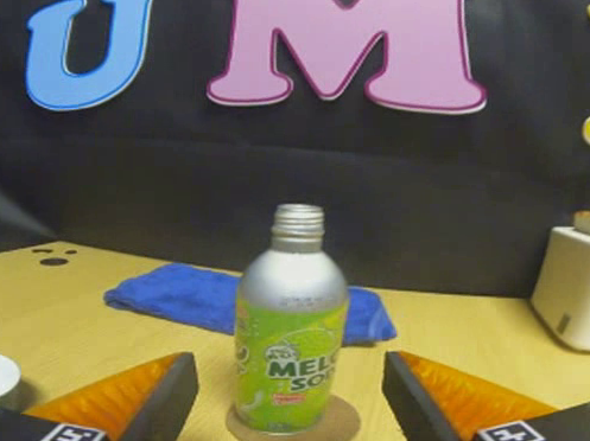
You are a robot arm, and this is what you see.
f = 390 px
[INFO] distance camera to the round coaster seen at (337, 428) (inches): 9
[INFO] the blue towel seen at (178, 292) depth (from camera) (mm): 458
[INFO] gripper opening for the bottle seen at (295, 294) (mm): 60
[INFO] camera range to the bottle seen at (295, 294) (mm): 201
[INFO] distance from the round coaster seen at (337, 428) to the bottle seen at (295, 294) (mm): 123
